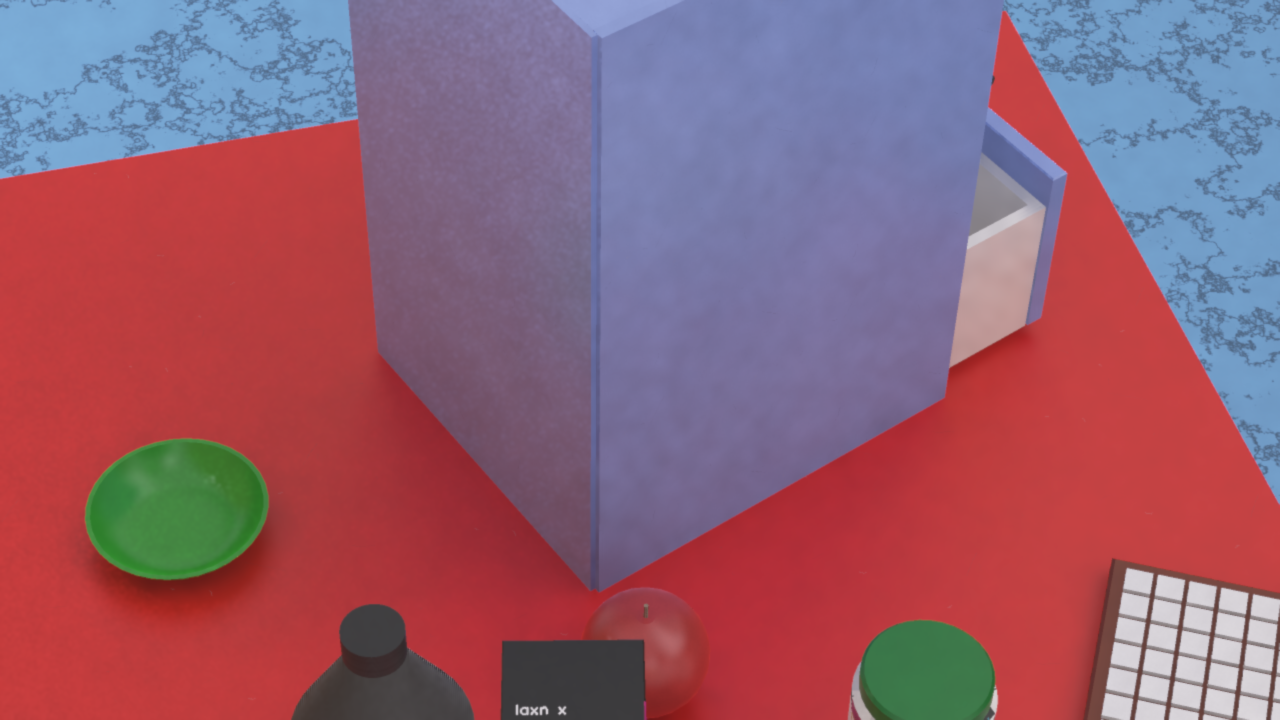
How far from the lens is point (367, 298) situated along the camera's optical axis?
177.0 cm

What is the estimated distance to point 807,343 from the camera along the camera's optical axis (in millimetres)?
1574

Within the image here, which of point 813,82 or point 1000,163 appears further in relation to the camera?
point 1000,163

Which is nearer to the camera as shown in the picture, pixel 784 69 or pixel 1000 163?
pixel 784 69

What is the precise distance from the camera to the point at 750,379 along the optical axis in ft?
5.118

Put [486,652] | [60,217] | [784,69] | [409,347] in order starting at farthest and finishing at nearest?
1. [60,217]
2. [409,347]
3. [486,652]
4. [784,69]

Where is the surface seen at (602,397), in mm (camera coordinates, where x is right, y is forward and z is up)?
(-21, 1477, -21)

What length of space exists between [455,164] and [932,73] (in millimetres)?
271

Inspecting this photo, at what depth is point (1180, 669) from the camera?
5.097ft

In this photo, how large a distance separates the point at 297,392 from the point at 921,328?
1.322 ft

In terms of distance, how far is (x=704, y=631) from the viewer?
1.526 m

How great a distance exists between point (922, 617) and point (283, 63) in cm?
190.6

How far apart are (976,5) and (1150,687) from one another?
1.345 ft

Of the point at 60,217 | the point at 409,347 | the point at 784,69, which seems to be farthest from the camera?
the point at 60,217

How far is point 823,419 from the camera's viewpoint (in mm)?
1641

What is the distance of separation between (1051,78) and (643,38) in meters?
2.096

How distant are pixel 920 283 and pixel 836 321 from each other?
0.066m

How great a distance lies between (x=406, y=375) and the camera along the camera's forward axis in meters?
1.712

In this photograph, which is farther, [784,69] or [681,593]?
[681,593]

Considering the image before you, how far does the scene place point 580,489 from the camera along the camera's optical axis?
1549 millimetres

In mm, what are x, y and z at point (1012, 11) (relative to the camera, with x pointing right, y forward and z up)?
(478, 3412, 448)

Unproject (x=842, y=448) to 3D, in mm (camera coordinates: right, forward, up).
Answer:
(128, 1678, -56)

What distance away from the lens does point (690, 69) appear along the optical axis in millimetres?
1341
